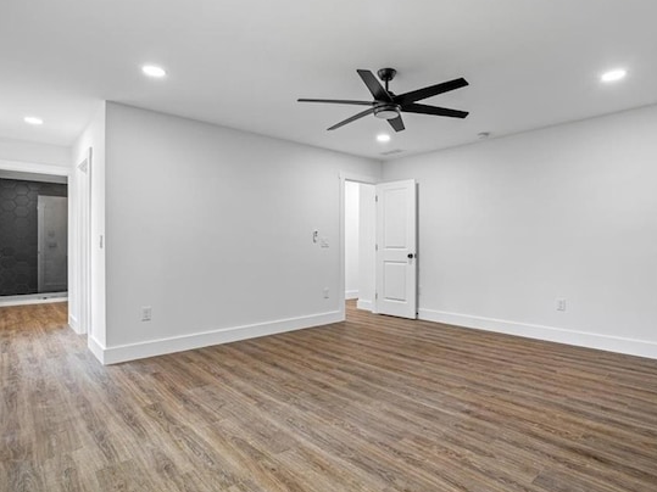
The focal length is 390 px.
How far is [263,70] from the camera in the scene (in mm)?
3267

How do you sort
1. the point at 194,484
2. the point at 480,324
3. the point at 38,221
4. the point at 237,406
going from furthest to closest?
1. the point at 38,221
2. the point at 480,324
3. the point at 237,406
4. the point at 194,484

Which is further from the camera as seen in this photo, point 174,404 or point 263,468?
point 174,404

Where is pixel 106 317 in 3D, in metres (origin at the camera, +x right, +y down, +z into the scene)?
(-2.20, 0.71, 4.03)

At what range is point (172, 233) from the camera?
14.7 feet

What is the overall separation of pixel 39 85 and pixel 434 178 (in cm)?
488

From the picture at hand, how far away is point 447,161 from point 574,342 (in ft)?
9.80

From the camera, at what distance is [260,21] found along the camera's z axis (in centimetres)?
254

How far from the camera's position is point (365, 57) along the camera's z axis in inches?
117

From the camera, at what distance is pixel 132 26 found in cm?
263

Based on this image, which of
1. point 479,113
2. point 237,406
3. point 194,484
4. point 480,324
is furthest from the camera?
point 480,324

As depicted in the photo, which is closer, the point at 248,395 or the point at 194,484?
the point at 194,484

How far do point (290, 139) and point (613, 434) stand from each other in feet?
15.2

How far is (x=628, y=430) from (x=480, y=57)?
110 inches

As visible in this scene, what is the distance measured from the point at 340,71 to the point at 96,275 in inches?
131

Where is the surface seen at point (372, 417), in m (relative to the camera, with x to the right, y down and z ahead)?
(0.31, 1.19, 2.73)

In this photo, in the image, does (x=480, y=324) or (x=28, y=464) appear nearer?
(x=28, y=464)

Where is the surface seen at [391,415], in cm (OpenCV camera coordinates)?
(45, 119, 274)

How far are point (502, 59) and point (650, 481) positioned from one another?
2.87 metres

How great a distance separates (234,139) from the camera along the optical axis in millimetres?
4966

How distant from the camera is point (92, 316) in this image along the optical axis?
460 cm

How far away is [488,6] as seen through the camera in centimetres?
230

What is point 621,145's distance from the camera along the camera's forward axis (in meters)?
4.11
